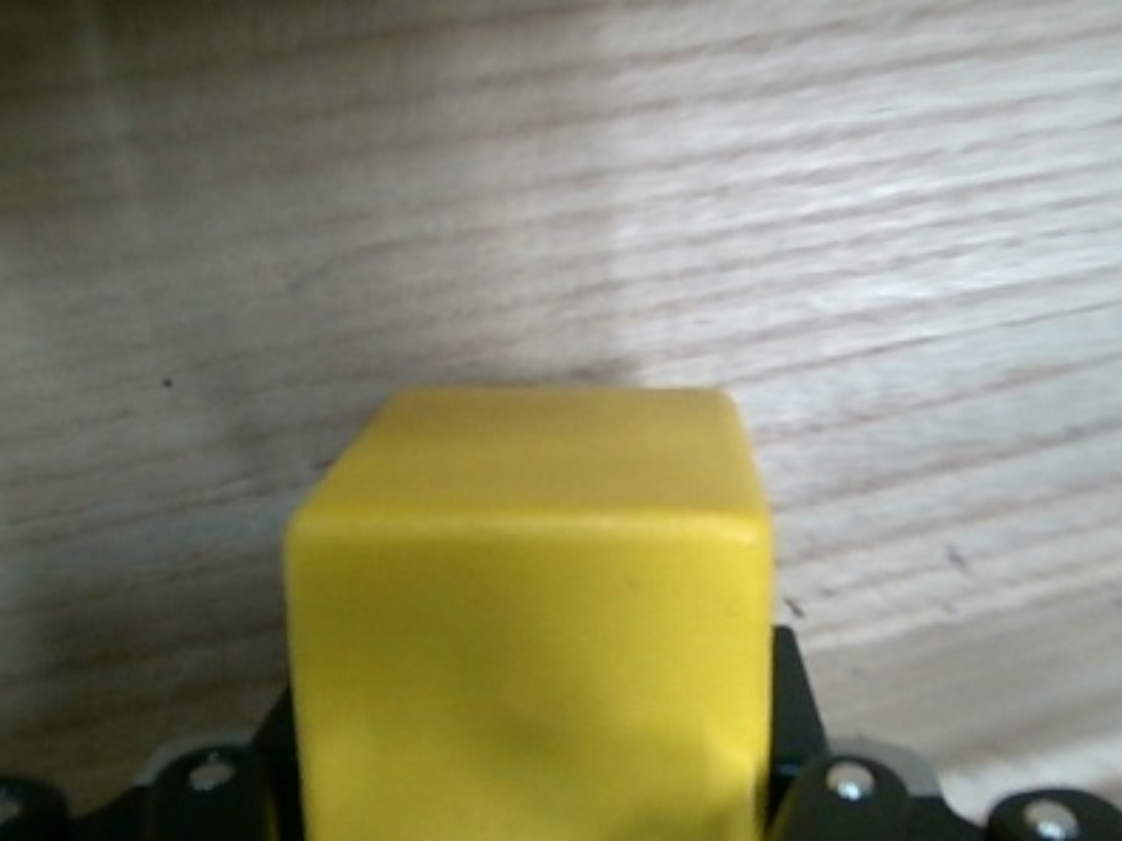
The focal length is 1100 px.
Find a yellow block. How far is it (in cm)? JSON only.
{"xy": [529, 569], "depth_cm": 11.4}
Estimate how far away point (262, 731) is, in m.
0.128
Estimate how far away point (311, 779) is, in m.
0.116
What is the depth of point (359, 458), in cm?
13.2
